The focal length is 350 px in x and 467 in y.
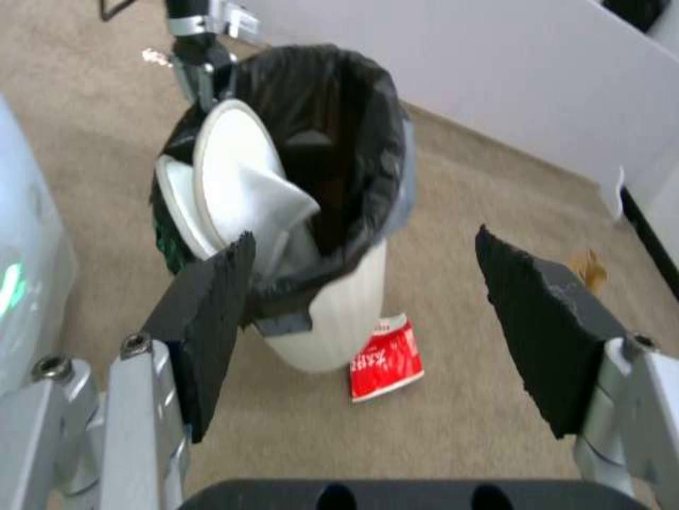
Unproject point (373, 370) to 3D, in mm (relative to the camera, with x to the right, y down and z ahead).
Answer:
(62, 155, 626)

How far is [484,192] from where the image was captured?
1112 millimetres

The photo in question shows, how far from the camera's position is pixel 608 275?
117.5cm

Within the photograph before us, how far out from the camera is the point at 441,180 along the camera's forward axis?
1.044m

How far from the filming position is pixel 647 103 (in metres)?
1.284

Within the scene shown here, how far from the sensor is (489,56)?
1.085m

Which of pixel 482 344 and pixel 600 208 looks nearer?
pixel 482 344

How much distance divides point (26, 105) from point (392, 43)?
0.863 m

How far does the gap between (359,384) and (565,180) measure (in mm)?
1253

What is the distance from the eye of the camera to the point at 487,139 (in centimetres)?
128.7

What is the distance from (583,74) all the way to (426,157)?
621 mm

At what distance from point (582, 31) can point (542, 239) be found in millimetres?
503

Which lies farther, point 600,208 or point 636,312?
point 600,208

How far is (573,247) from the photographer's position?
1.174 meters

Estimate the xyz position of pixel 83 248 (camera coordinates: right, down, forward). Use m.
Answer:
(-0.411, -0.010, 0.550)

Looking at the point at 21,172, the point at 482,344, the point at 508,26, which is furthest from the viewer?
the point at 508,26

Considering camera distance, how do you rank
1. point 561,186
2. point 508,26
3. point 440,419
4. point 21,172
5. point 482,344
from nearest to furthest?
point 21,172 < point 440,419 < point 482,344 < point 508,26 < point 561,186

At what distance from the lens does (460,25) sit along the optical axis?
1015 millimetres

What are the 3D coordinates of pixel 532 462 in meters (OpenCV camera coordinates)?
(0.387, 0.310, 0.691)

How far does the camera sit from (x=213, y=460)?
48.9 cm

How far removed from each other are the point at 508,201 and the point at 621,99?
1.857 ft

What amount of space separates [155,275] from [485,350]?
0.688 meters

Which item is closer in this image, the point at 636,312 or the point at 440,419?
the point at 440,419
